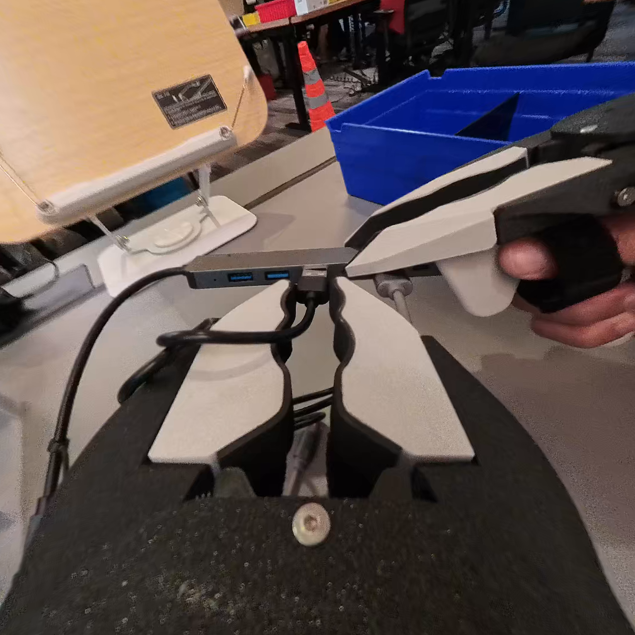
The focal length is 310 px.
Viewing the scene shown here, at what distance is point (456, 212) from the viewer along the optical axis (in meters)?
0.124

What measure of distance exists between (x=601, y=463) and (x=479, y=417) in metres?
0.178

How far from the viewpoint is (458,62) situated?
2775 millimetres

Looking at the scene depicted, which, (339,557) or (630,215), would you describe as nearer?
(339,557)

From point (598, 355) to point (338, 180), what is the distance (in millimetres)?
409

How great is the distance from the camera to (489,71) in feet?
1.306

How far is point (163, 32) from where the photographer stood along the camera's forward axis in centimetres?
32.5

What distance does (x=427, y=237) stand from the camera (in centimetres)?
12.7

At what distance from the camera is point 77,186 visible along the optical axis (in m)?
0.292

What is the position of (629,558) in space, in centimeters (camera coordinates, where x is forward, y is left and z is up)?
(15.4, -15.0, -11.6)

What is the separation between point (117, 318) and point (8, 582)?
24.6 cm

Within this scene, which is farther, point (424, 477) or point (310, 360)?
point (310, 360)

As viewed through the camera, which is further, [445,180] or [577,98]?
[577,98]

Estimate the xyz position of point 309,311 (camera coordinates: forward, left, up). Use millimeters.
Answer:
(123, 3, 3)

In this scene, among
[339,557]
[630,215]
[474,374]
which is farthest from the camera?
[474,374]

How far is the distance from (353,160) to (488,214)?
327 millimetres

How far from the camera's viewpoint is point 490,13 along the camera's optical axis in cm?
244.9

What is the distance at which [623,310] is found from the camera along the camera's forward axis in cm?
14.8

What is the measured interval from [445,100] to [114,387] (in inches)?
22.37

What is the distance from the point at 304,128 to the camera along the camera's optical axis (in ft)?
9.125

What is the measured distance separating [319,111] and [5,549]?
2.023m

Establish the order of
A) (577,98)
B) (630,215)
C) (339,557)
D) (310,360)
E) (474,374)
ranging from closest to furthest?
(339,557)
(630,215)
(474,374)
(310,360)
(577,98)

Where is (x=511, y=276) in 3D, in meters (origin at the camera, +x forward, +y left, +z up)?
(0.141, -0.088, 0.019)
